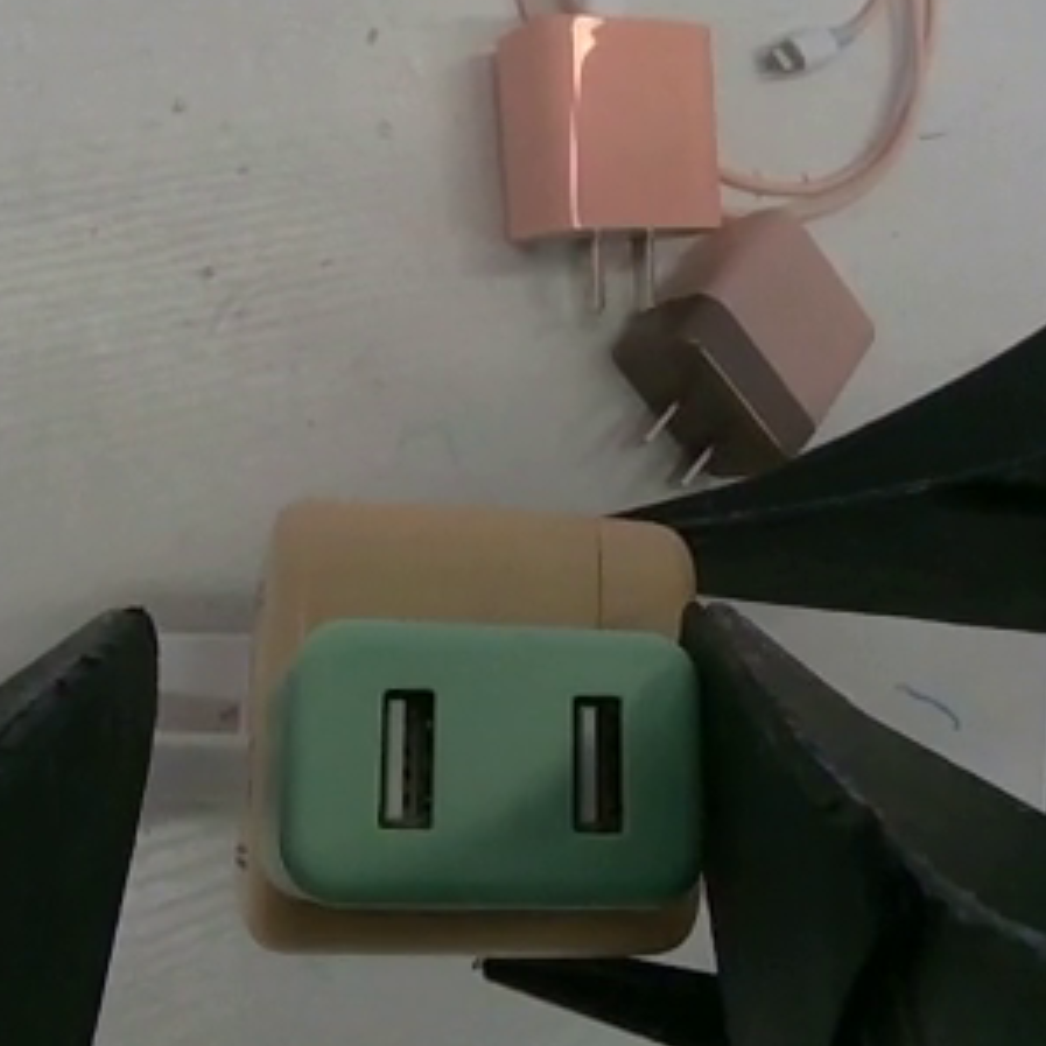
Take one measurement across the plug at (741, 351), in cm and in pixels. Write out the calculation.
Actual size ≈ 4.9 cm
Edge pixels: (656, 413), (840, 280)
Apparent size = √((840 - 656)² + (413 - 280)²) = 227 px
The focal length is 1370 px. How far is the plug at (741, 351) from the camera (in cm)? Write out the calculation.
Distance from the camera = focal length × actual size / apparent size = 1370 × 4.9 / 227 = 29.6 cm
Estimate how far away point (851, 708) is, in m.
0.111
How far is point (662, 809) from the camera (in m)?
0.125
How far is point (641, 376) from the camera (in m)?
0.292
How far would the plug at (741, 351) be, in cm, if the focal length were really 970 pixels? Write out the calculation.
Distance from the camera = focal length × actual size / apparent size = 970 × 4.9 / 227 = 20.9 cm
